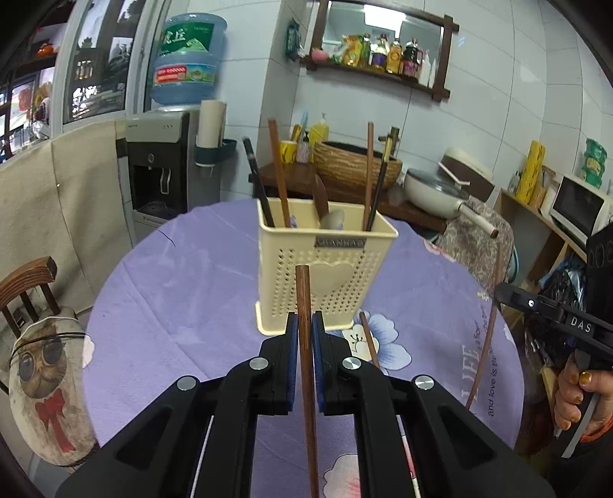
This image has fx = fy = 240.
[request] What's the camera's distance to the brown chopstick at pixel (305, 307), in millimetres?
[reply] 117
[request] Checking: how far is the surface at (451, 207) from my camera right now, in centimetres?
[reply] 72.4
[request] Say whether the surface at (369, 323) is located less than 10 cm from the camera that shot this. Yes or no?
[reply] no
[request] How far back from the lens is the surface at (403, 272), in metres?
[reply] 0.443
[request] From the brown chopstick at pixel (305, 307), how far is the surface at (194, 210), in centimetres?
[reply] 47.9
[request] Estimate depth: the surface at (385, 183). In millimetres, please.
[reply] 845
